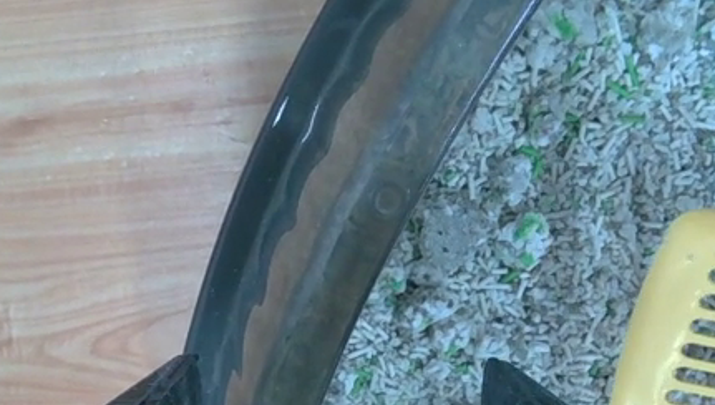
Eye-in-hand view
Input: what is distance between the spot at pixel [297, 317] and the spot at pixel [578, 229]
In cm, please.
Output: 13.6 cm.
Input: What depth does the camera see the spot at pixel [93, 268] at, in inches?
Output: 10.2 in.
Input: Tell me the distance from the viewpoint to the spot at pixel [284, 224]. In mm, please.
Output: 152 mm.
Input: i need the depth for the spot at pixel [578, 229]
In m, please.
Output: 0.248 m.
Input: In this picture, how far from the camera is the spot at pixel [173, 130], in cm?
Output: 25.1 cm.
